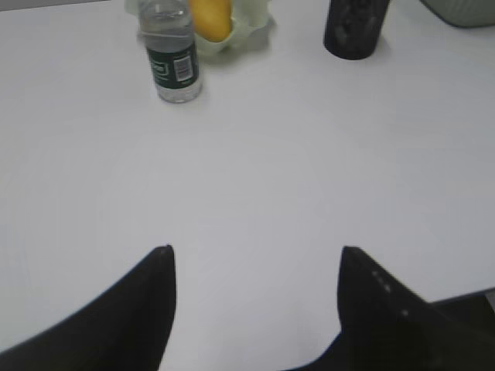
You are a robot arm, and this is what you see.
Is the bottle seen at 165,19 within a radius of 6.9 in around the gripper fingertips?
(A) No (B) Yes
A
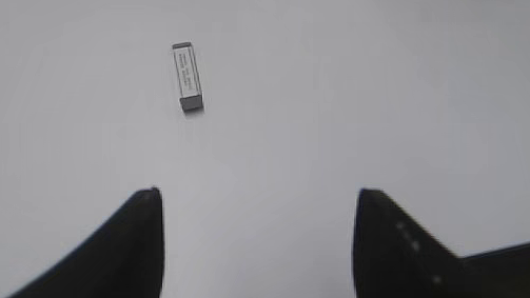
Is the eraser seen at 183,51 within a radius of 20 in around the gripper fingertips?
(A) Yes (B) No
A
